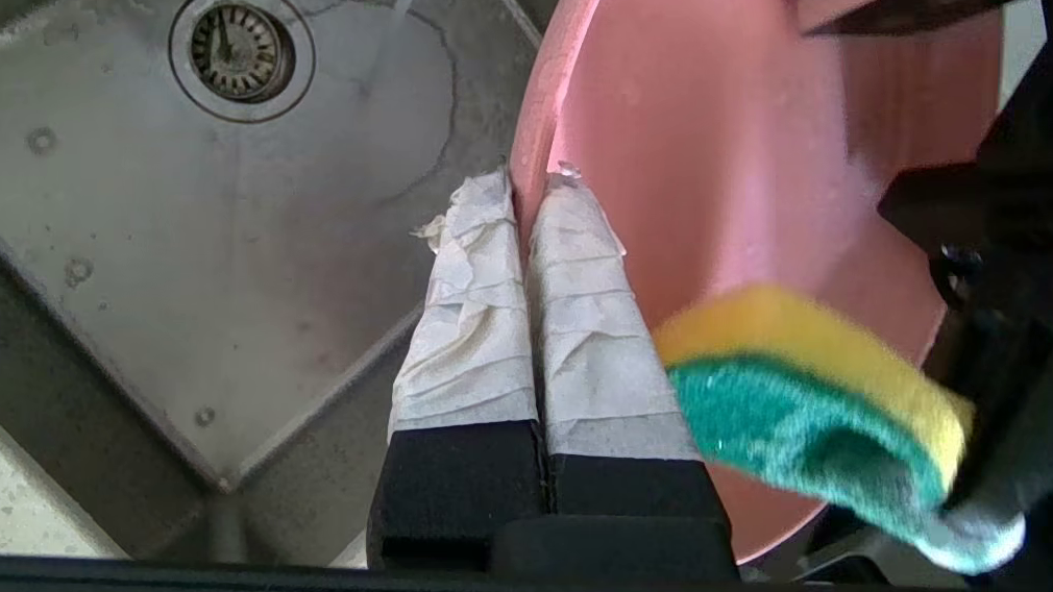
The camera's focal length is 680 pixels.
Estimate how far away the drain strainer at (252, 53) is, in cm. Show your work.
Real span ≈ 11.7 cm
Edges: (170, 53), (314, 53)
Span in the image = 314 - 170 = 144 px
Distance from the camera = focal length · real span / span in the image = 680 · 11.7 / 144 = 55.2 cm
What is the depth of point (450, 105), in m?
0.627
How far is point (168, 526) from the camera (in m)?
0.392
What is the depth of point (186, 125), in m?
0.552
